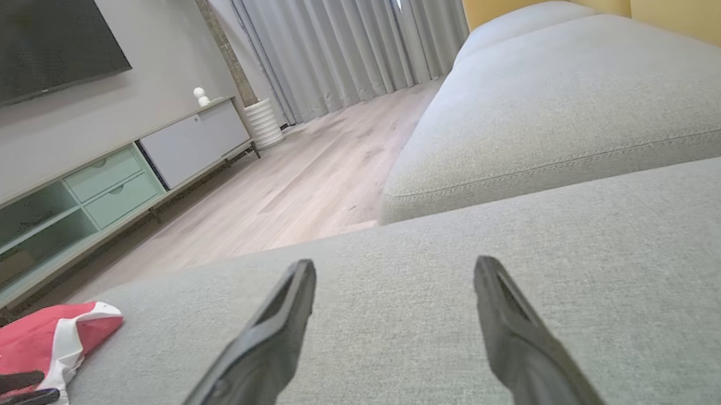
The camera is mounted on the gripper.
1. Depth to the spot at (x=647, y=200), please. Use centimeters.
The camera is 26.0 centimeters from the spot at (x=647, y=200).
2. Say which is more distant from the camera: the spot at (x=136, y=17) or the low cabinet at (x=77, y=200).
The spot at (x=136, y=17).
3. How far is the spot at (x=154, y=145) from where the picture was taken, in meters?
Somewhere near 2.330 meters.
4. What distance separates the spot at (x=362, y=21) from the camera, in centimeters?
Its depth is about 350.4 centimeters.
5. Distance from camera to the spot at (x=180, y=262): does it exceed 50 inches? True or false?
True
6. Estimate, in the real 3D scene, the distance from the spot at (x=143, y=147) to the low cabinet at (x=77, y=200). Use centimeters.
~46.7 centimeters
